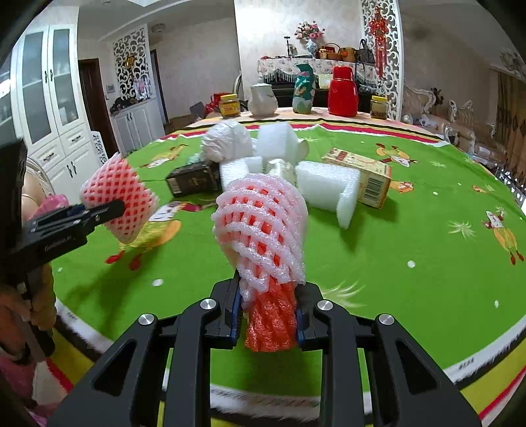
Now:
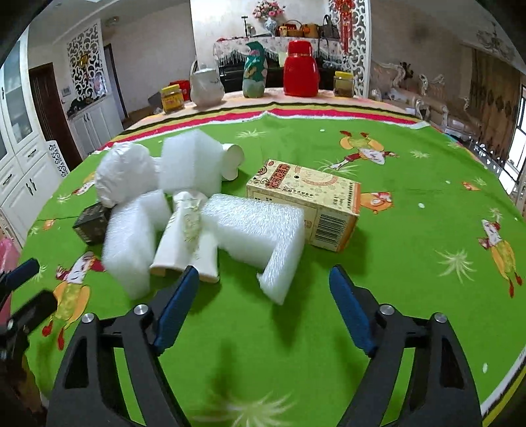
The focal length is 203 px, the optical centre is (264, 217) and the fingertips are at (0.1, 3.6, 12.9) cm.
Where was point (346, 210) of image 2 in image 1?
[384, 175]
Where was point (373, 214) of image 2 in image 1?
[399, 193]
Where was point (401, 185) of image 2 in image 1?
[421, 180]
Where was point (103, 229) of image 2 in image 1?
[202, 178]
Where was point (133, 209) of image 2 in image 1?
[241, 163]
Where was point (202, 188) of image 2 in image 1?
[289, 160]
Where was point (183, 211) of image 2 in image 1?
[281, 168]
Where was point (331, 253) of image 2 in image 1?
[373, 208]
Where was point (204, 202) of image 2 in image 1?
[293, 166]
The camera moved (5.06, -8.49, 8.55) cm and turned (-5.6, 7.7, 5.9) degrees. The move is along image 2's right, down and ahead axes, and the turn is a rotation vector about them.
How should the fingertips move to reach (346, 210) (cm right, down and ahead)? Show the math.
In image 1: (384, 175)
Lens distortion: too large to triangulate
Depth by eye ≈ 15.1 cm
Right of the camera ≈ 6.4 cm
Down from the camera ≈ -0.6 cm
From the fingertips = (right, down, depth) - fingertips = (6.4, -0.6, 15.1) - (0.1, 3.6, 12.9) = (6.3, -4.2, 2.2) cm
If I closed now, would that point be between the fingertips? no
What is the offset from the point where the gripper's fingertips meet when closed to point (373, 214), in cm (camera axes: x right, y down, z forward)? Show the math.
In image 1: (399, 193)
Lens distortion: too large to triangulate
Depth by eye ≈ 21.3 cm
Right of the camera ≈ 12.7 cm
Down from the camera ≈ -0.3 cm
From the fingertips = (right, down, depth) - fingertips = (12.7, -0.3, 21.3) - (0.1, 3.6, 12.9) = (12.6, -3.9, 8.4) cm
If I closed now, would that point be between the fingertips? no
